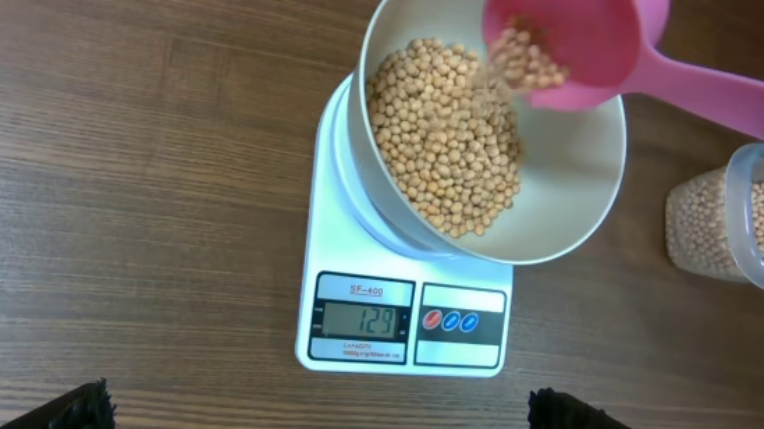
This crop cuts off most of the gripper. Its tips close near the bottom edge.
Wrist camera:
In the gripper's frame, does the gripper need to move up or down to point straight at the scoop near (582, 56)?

Up

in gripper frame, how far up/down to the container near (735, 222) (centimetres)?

Down 5.5 centimetres

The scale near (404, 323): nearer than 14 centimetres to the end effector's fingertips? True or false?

False

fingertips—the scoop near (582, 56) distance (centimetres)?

Approx. 19.6 centimetres

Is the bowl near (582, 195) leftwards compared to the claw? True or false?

False

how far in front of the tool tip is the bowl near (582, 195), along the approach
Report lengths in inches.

Approx. 7.3 inches

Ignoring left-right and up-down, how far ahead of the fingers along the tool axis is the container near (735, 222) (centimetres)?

Approx. 24.0 centimetres

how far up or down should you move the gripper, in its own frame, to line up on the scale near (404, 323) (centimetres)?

Down 10.1 centimetres

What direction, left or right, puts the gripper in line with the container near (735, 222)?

Right

